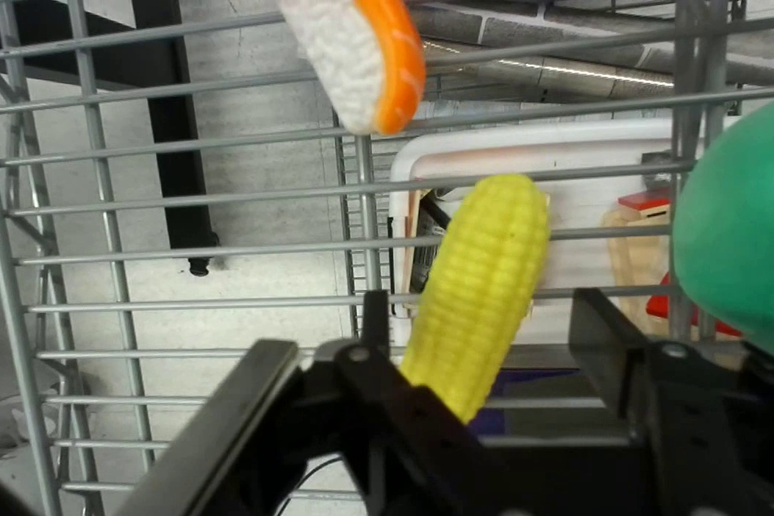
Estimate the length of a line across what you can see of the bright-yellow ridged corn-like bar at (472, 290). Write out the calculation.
Real span ≈ 3.1 cm
Edge pixels: (429, 273), (527, 313)
Apparent span = √((527 - 429)² + (313 - 273)²) = 106 px
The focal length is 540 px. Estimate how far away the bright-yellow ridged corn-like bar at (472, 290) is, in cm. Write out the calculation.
Distance = focal length · real span / apparent span = 540 · 3.1 / 106 = 15.8 cm
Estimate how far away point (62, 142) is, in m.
0.967
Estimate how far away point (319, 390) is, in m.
0.113
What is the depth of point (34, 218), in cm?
23.7
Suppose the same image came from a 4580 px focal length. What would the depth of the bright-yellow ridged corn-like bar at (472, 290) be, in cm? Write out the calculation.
Distance = focal length · real span / apparent span = 4580 · 3.1 / 106 = 133.9 cm
